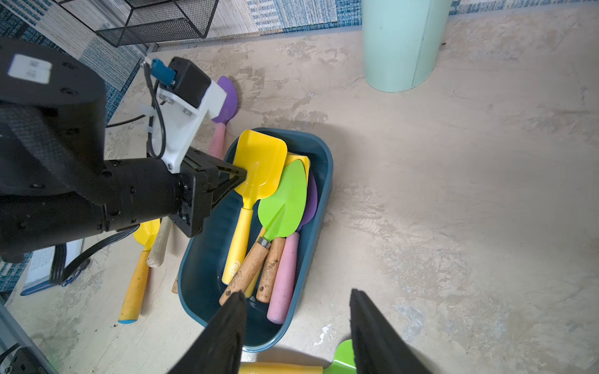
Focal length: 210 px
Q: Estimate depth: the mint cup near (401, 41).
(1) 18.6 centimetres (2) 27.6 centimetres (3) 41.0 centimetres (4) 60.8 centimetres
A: (2)
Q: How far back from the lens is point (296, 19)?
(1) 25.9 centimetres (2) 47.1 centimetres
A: (2)
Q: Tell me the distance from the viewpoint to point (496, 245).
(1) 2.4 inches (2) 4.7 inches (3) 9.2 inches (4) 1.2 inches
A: (3)
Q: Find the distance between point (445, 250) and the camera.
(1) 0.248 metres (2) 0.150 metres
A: (1)
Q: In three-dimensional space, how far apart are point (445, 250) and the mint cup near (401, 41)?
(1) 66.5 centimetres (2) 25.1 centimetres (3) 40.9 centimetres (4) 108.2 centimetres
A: (2)
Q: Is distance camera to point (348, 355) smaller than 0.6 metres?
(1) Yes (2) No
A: (1)
